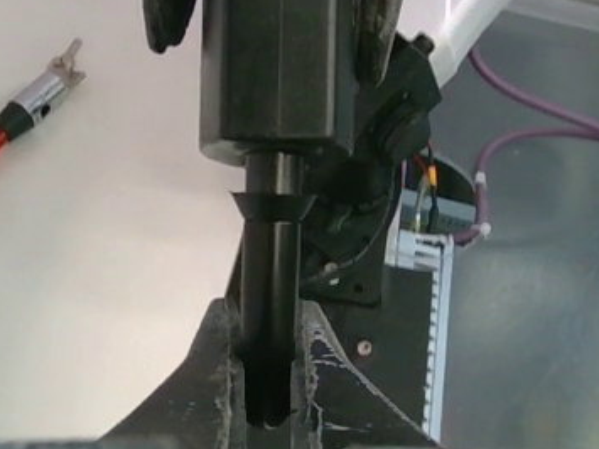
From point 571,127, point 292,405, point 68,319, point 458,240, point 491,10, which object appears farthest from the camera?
point 571,127

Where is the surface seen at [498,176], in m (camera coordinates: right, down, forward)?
(0.155, -0.038, 0.572)

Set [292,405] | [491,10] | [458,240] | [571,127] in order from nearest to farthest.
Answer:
[292,405]
[491,10]
[458,240]
[571,127]

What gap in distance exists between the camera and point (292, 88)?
103mm

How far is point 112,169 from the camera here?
1.711 feet

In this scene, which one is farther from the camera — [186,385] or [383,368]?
[383,368]

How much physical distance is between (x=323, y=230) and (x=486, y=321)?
0.416 ft

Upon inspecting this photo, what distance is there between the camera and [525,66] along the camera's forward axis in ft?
2.142

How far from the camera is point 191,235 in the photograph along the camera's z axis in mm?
501

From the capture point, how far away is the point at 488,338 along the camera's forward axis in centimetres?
48.6

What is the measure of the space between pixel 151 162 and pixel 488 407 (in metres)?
0.288

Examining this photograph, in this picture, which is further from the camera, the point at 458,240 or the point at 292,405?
the point at 458,240

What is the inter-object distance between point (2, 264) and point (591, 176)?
17.63 inches

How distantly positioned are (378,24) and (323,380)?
5.7cm

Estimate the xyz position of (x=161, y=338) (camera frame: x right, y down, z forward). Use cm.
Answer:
(-8.7, 7.2, 45.4)

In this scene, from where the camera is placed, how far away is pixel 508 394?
46.6 cm

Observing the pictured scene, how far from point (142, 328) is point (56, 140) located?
166 millimetres

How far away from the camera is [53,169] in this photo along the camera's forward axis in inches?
20.22

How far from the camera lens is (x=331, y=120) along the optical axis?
10.4 cm

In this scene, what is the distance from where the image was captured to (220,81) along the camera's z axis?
104 millimetres

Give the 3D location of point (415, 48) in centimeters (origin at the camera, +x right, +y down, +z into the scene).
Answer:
(6.4, -9.7, 40.3)

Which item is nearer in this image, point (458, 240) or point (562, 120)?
point (458, 240)

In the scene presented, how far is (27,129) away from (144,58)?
119 millimetres
